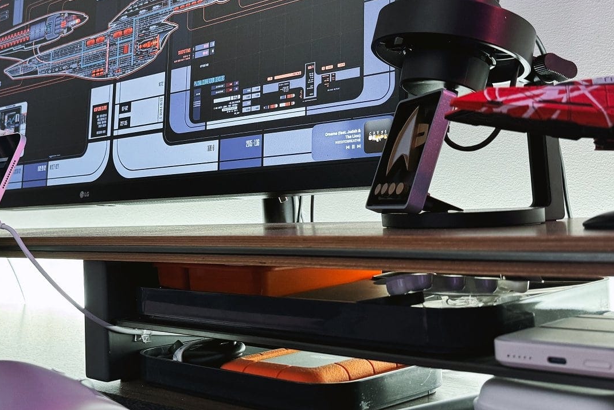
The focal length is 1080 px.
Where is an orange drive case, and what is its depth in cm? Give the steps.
Position in the image: (253, 278)
Edges: (156, 276), (372, 276)
Apparent size = 372 - 156 = 216 px
True size ≈ 16.9 cm
Depth = focal length * true size / apparent size = 1080 * 16.9 / 216 = 84.5 cm
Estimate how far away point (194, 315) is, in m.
0.819
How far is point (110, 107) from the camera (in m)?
1.108
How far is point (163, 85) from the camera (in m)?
1.047
